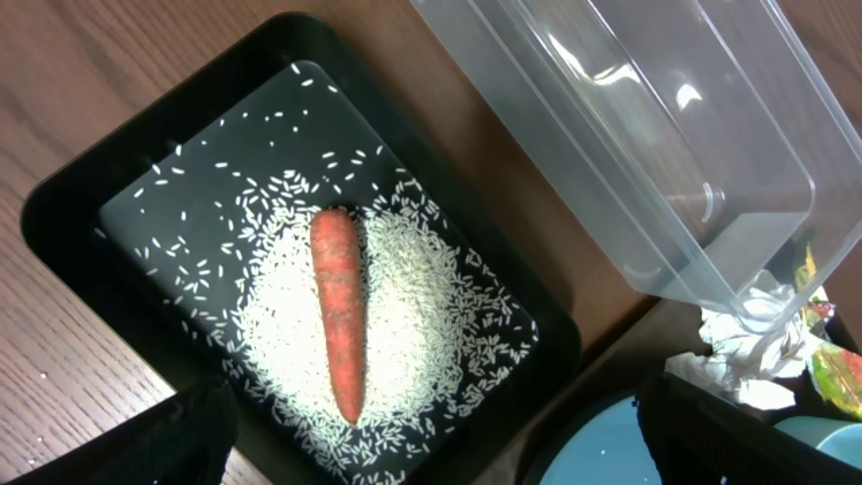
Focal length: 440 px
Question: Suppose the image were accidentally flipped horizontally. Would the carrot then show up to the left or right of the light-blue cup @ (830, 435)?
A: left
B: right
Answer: B

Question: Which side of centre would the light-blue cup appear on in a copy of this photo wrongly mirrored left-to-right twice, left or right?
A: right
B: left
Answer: A

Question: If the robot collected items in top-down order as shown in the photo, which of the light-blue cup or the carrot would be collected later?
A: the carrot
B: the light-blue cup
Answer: B

